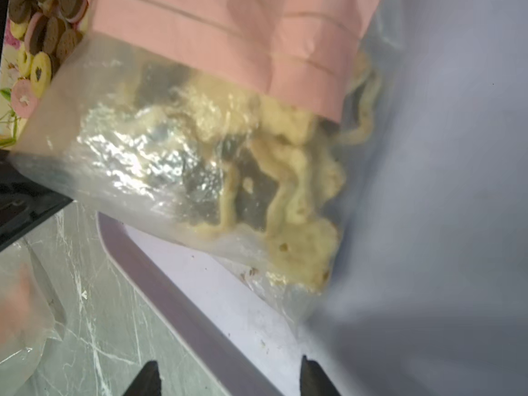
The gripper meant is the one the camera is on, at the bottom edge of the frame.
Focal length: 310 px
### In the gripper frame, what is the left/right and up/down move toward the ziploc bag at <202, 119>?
0.8 centimetres left; 7.0 centimetres up

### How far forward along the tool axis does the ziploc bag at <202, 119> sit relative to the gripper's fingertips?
1.9 centimetres

